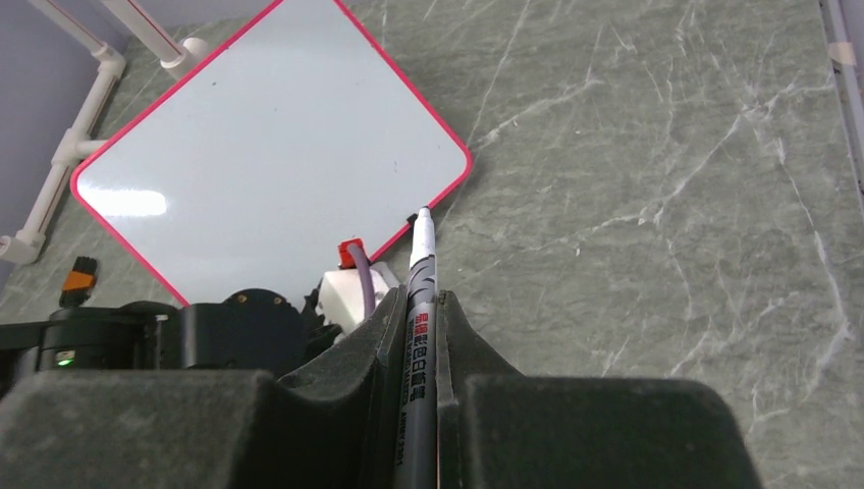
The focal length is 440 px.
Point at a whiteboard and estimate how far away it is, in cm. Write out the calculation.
Pixel: (283, 158)
Edges: (154, 274), (395, 67)
Apparent size = sqrt((395 - 154)**2 + (274 - 67)**2) = 318 px
Real size ~ 34.7 cm
Depth = focal length * real size / apparent size = 440 * 34.7 / 318 = 48.0 cm
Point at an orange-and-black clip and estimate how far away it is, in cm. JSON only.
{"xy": [79, 282], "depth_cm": 62.7}
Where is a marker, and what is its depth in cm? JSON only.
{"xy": [421, 313], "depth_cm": 13.0}
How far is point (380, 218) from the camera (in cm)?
50.0
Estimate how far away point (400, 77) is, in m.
0.494
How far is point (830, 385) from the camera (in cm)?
37.5
